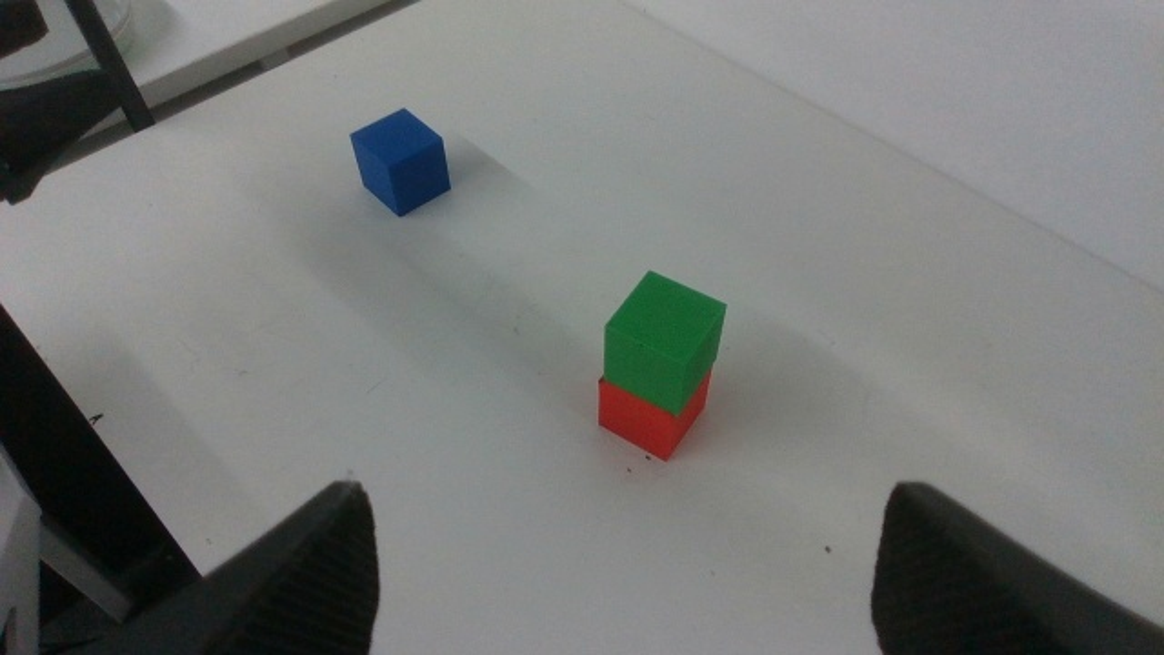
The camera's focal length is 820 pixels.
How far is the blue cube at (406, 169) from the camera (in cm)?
61.1
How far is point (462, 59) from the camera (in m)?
0.778
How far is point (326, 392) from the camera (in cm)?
53.1
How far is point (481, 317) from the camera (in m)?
0.574
